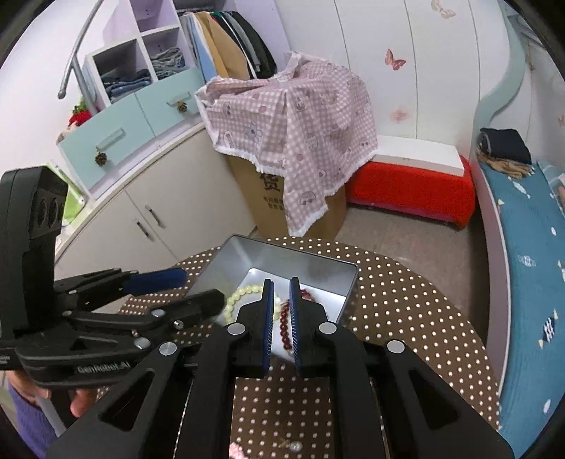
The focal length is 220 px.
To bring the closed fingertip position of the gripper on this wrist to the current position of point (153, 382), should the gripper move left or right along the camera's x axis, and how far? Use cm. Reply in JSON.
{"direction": "left", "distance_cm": 4.0}

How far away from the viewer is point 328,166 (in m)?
0.85

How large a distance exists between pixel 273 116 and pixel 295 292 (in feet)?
2.31

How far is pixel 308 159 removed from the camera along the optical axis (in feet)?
2.40

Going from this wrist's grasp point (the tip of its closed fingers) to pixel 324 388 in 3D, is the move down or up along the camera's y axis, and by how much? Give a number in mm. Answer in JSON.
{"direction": "down", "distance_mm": 106}

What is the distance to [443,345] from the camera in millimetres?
150

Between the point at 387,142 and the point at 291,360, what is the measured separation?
4.285ft

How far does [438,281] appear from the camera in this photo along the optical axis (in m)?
0.86

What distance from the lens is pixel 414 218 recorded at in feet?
3.84

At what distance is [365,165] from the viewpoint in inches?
42.33

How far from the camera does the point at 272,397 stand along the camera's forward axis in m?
0.17

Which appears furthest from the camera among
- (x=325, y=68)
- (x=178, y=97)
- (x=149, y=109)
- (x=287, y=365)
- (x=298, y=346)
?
(x=325, y=68)

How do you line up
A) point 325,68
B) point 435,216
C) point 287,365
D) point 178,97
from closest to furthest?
point 287,365 → point 178,97 → point 325,68 → point 435,216

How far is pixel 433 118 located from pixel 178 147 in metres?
1.40

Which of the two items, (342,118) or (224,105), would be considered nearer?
(224,105)

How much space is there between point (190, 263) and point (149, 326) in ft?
0.84

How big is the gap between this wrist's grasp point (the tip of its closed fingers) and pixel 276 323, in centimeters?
11.2

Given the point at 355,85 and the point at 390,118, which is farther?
the point at 390,118

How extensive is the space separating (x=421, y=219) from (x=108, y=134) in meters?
1.68

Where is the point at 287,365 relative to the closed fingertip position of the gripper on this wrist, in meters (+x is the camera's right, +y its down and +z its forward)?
(0.008, 0.094, 0.060)

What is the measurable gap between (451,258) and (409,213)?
1.234 ft

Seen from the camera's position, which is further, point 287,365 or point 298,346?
point 287,365

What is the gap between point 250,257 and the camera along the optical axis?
26.5 centimetres

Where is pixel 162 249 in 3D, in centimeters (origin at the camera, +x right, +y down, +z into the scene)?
(-50.0, 6.3, 84.8)

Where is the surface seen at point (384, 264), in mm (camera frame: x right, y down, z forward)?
(127, 35, 239)

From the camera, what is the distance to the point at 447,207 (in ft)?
3.06

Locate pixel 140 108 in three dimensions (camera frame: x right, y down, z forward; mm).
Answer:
(-588, -540, 671)
